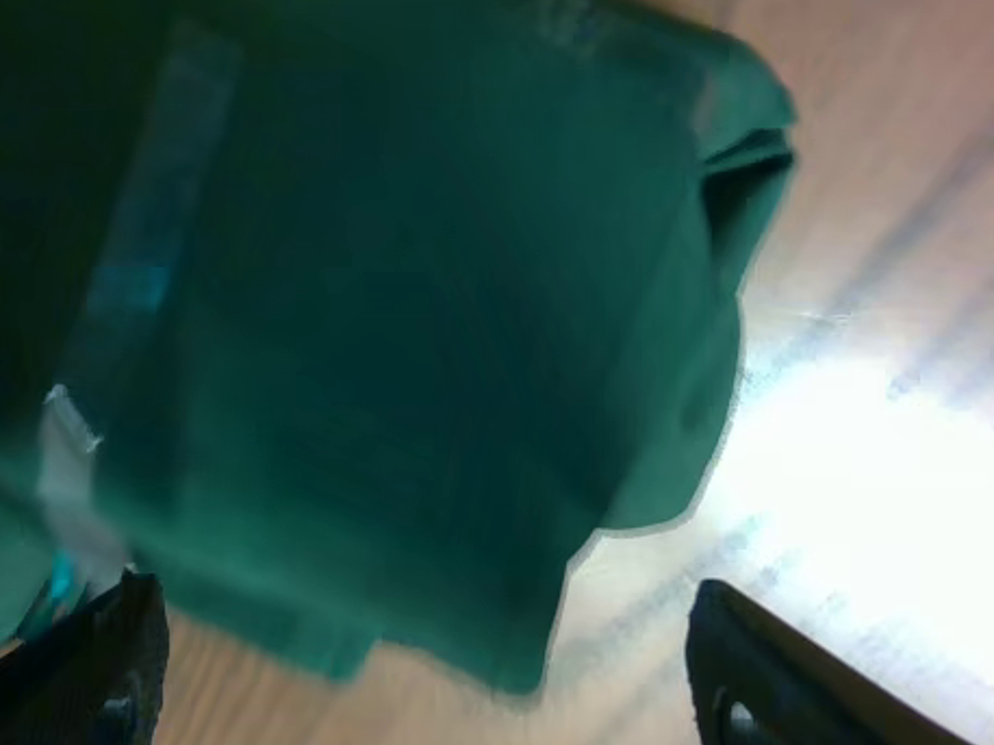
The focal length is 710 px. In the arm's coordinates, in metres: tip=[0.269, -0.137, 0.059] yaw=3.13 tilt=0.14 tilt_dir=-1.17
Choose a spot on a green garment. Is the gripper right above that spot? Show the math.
Green garment: at (437, 370)
Spot straight below the gripper: (435, 541)
Gap right in the picture: about 0.000 m
Gap up in the picture: about 0.028 m
Picture right, in the arm's axes = (cos(yaw), sin(yaw)) = (cos(3.13), sin(3.13)) = (-1.000, 0.012)
Picture up, in the arm's axes = (-sin(yaw), cos(yaw)) = (-0.012, -1.000)
Move = gap right * picture right + gap up * picture up = 0.000 * (-1.000, 0.012) + 0.028 * (-0.012, -1.000) = (0.000, -0.028) m
New position = tip + move = (0.269, -0.137) + (0.000, -0.028) = (0.269, -0.165) m
Distance to move = sqrt(0.000^2 + (-0.028)^2) = 0.028 m
Lined up (within 0.02 m)? 0.028 >= 0.02, so no
